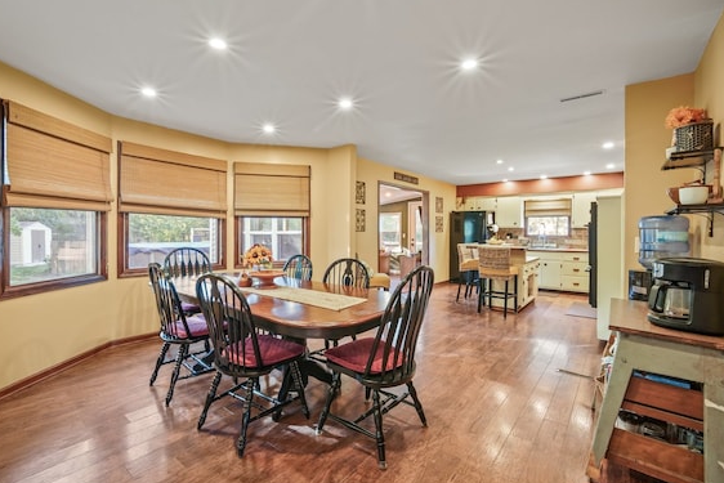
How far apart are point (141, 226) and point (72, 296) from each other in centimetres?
103

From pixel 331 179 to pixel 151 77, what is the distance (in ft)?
8.40

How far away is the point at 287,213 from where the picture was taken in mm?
4668

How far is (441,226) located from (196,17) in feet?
21.2

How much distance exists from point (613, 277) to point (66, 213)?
5489mm

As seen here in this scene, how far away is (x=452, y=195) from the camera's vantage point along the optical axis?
26.8 ft

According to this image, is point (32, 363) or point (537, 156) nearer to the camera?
point (32, 363)

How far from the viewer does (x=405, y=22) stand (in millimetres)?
1928

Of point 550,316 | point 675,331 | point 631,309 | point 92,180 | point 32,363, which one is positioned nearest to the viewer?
point 675,331

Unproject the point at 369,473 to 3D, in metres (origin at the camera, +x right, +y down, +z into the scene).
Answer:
(0.03, 1.19, 1.71)

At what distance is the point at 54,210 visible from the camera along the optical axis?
2925 mm

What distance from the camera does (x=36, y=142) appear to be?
2.60m

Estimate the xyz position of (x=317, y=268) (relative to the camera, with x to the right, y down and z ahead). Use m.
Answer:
(-0.66, 0.39, 4.86)

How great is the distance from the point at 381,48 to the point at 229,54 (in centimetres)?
105

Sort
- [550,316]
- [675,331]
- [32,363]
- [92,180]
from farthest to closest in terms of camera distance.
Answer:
1. [550,316]
2. [92,180]
3. [32,363]
4. [675,331]

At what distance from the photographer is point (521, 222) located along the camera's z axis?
24.6 feet

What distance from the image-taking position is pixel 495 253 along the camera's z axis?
4673mm

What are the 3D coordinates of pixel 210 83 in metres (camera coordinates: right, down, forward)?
(-1.25, -1.31, 2.69)

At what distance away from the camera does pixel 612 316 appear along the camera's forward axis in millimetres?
1816

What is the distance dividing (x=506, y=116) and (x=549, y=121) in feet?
1.80

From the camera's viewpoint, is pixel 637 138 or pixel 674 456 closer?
pixel 674 456

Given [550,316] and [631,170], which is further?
[550,316]

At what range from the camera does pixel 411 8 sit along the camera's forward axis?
1801mm
